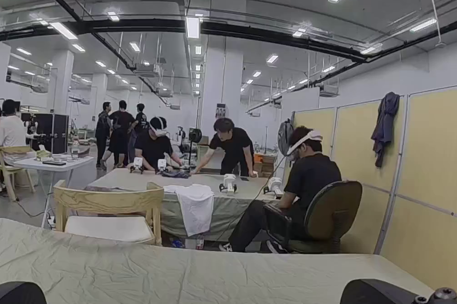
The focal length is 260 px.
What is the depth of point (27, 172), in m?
3.101
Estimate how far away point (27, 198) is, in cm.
285.5
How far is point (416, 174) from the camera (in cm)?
116.4
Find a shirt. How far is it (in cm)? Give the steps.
Position in the image: (155, 148)
Edges: (142, 133), (164, 157)
Size in the image = sqrt((164 - 142)^2 + (157 - 133)^2) = 33 px
Actual size ≈ 42.6 cm
Depth = focal length * actual size / size in the image = 260 * 42.6 / 33 = 335.6 cm
